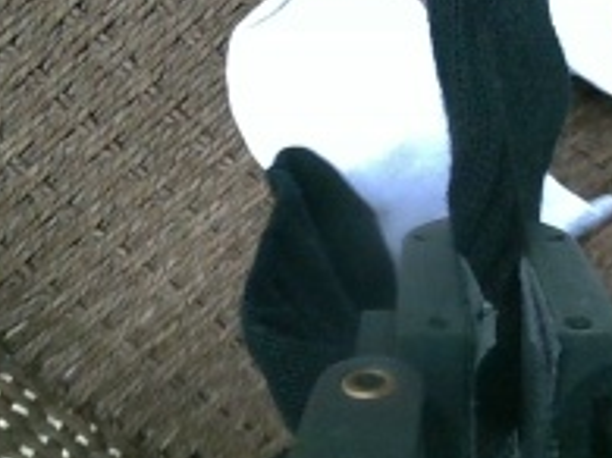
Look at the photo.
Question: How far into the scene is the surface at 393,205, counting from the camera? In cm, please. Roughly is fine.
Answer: roughly 26 cm

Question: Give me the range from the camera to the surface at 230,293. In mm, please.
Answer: roughly 278 mm

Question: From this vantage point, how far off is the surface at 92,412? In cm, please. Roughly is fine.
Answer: roughly 29 cm

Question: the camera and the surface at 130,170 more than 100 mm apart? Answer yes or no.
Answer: yes

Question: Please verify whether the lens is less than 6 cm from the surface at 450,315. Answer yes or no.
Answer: no

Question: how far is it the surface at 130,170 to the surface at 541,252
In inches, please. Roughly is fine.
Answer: roughly 8 in

